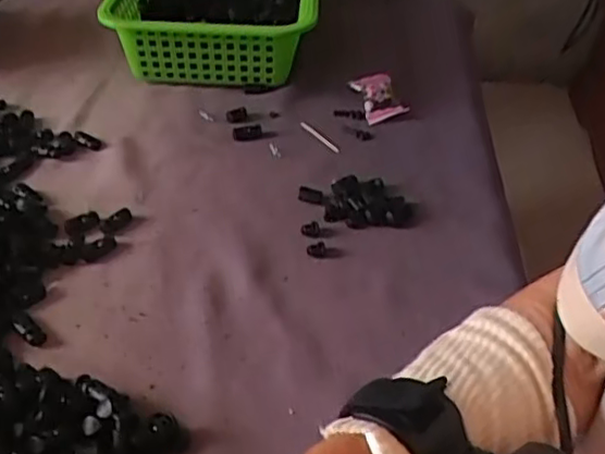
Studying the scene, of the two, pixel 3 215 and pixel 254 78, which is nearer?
pixel 3 215

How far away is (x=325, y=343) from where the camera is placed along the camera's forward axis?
0.457 m

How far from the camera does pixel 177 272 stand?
0.500 meters

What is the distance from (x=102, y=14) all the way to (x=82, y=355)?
391 mm

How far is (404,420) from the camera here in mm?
269

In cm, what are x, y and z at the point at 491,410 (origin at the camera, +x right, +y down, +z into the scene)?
(8.3, 8.1, 30.1)

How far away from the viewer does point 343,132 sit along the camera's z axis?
683 mm

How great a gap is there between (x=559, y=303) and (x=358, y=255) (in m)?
0.209

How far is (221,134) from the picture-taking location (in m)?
0.654

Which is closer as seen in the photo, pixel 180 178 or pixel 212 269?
pixel 212 269

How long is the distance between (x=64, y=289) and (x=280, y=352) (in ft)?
0.550

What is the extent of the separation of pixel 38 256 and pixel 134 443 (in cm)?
19.3

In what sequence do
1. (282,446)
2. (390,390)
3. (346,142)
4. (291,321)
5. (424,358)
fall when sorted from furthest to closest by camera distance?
(346,142)
(291,321)
(282,446)
(424,358)
(390,390)

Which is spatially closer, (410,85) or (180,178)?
(180,178)

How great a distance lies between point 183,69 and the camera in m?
0.713

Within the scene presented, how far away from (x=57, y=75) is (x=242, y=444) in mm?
500

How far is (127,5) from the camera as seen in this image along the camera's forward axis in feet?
2.419

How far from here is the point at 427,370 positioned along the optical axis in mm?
310

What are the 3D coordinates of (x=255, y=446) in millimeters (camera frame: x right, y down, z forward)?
(-28, 128, 387)

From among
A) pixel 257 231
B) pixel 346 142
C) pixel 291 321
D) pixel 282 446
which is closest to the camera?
pixel 282 446

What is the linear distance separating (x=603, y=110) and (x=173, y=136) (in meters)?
1.308

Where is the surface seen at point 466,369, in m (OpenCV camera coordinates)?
(0.074, 0.065, 0.310)

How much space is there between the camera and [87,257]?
50.4cm
